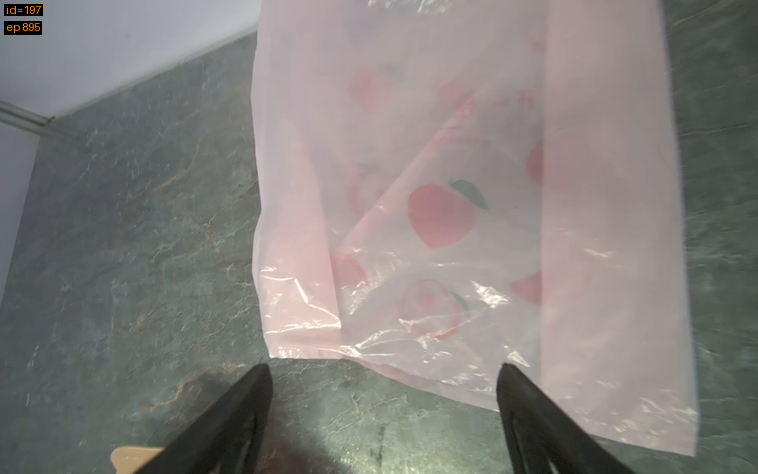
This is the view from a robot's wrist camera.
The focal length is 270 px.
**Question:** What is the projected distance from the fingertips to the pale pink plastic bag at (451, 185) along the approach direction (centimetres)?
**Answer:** Approx. 16.8 cm.

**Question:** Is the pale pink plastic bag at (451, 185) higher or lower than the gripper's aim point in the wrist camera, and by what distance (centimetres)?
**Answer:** 1.6 cm up in the wrist view.

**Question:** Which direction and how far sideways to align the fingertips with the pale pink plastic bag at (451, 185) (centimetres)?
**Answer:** About 6.2 cm to the right.

